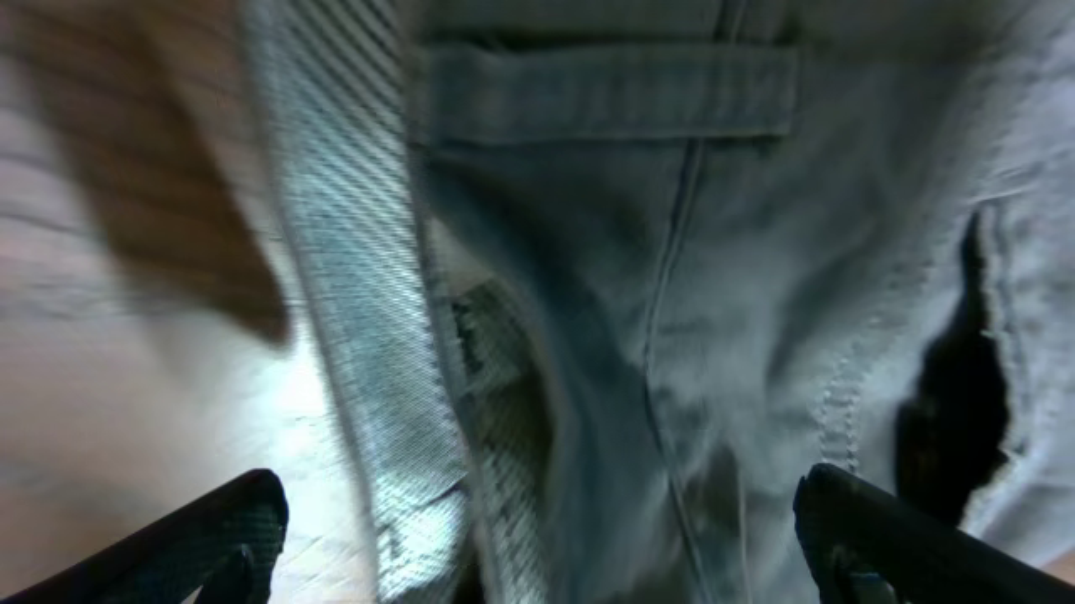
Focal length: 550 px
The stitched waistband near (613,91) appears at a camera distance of four inches.
